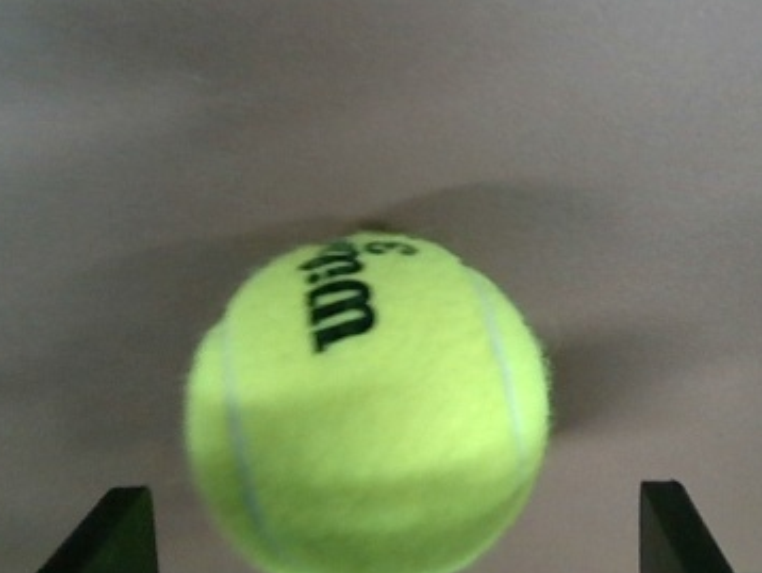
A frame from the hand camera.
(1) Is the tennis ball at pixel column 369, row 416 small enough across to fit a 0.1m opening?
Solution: Yes.
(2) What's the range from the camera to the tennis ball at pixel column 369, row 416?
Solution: Roughly 13.1cm.
